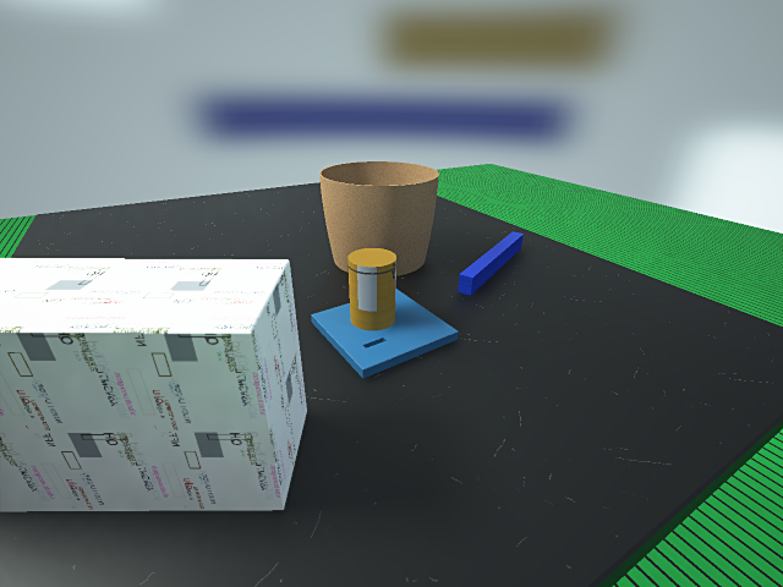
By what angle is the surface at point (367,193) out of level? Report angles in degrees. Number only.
89
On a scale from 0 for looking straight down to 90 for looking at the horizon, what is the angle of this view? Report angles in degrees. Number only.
62
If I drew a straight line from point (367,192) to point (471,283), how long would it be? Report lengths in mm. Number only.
155
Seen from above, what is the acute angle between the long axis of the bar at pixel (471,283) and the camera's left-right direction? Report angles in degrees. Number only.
56
